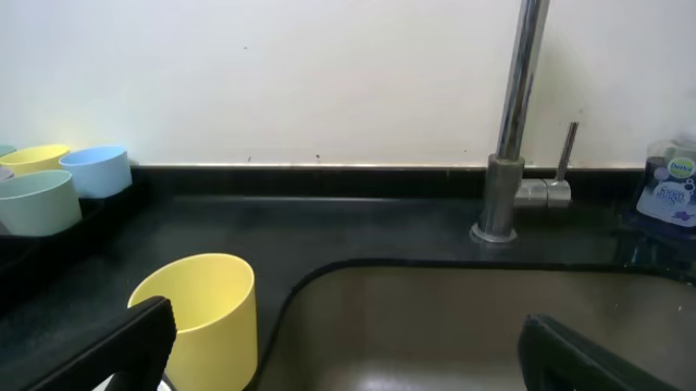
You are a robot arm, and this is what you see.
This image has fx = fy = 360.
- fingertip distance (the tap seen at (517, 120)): 32.7cm.
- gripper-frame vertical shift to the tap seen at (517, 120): Down: 2.5cm.
